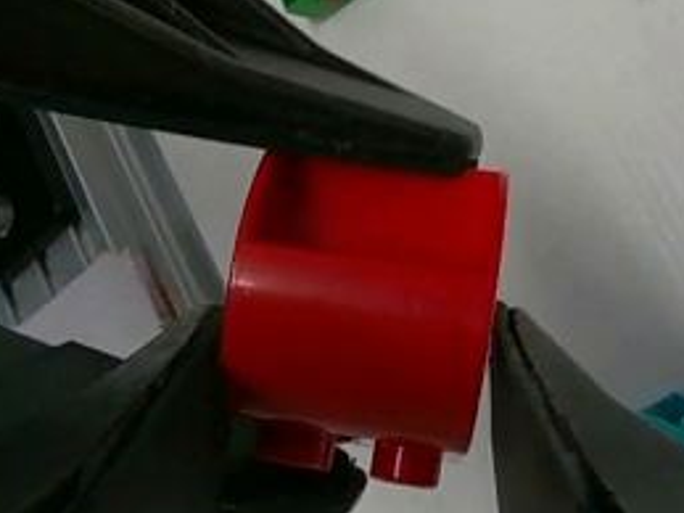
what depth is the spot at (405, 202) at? 13.3 centimeters
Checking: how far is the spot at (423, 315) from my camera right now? 12.4 centimeters
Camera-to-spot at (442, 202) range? 13.3 centimeters
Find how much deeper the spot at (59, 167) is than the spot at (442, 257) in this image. 35.8 centimeters
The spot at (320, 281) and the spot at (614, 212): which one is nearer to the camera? the spot at (320, 281)
